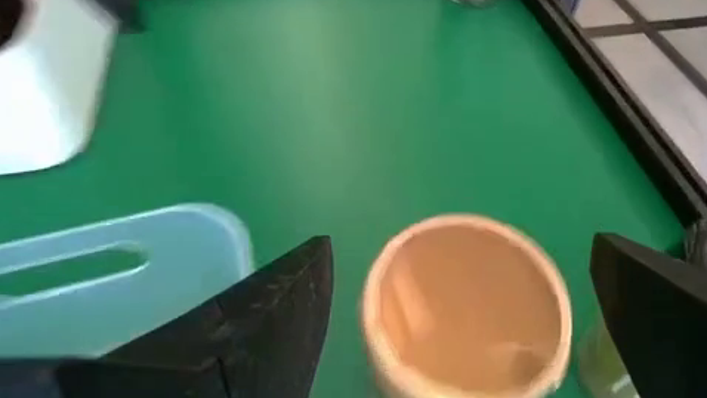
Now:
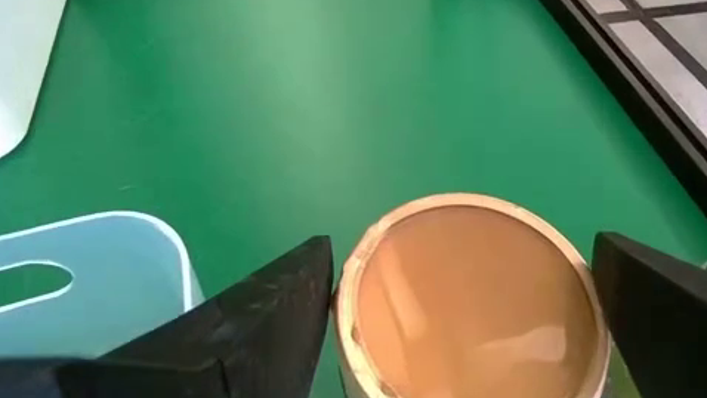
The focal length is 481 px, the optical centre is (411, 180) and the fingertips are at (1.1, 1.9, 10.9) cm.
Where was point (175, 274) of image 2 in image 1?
[230, 259]
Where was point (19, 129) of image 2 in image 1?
[86, 135]
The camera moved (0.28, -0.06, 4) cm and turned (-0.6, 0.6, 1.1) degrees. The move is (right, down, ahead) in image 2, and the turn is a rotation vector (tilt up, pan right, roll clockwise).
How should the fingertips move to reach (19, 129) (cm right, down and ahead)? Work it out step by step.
Same point in image 1: (86, 135)
Lens distortion: small
With the camera's turn undone = (86, 135) rotated by (0.6, -0.6, -1.1) degrees = (77, 136)
Shift in x = 77 - 19 = 58 px
Pixels from centre = 77 - 411 = -334 px
Depth = (focal length * move right - pixels from centre * move ahead) / shift = (481 * 0.28 - (-334) * 4) / 58 = (134.68 - (-1336)) / 58 = 1470.68 / 58 = 25.4 cm
Right of the camera ≈ -21.0 cm
Down from the camera ≈ -2.8 cm
Offset = (right, down, depth) - fingertips = (-21.0, -2.8, 25.4) - (1.1, 1.9, 10.9) = (-22.1, -4.7, 14.5) cm
If I closed now, would that point be between the fingertips? no
